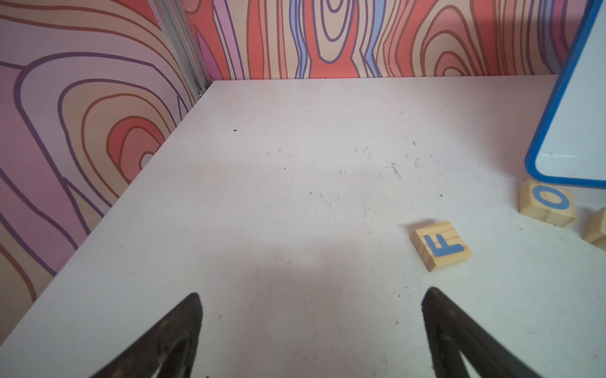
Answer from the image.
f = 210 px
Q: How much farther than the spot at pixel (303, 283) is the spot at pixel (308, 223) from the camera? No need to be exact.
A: The spot at pixel (308, 223) sits 3 cm further back.
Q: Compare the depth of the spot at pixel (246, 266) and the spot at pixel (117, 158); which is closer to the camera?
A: The spot at pixel (246, 266) is closer.
